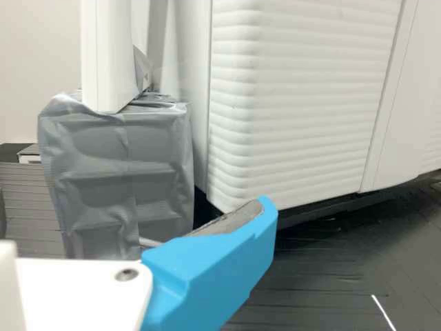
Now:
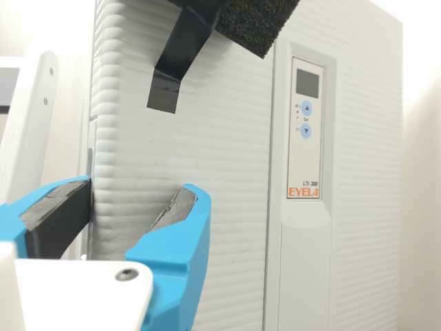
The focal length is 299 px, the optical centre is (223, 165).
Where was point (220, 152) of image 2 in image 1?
out of view
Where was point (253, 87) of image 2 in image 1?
out of view
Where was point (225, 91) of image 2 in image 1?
out of view
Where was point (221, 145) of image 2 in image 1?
out of view
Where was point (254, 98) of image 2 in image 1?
out of view
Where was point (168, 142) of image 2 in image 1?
out of view
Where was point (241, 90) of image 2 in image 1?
out of view
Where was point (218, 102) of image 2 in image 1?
out of view
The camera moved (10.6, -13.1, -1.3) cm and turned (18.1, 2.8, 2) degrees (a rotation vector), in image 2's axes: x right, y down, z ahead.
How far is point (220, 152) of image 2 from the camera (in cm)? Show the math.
Match in image 1: out of view, so can't triangulate
Depth by eye: about 14.8 cm
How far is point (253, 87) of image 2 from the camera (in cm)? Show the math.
Match in image 1: out of view, so can't triangulate
Depth by eye: about 16.0 cm
